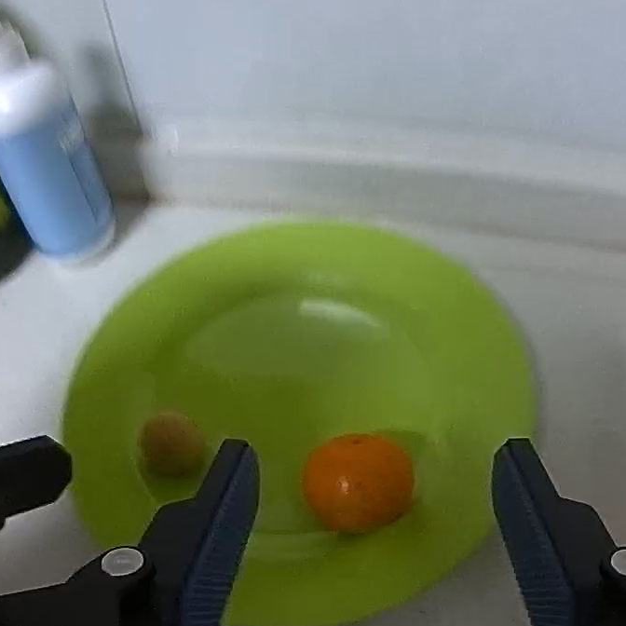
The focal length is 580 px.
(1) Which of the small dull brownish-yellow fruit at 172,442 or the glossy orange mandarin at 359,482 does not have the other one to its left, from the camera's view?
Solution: The small dull brownish-yellow fruit
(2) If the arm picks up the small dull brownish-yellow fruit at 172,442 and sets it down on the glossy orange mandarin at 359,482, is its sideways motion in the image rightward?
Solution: Yes
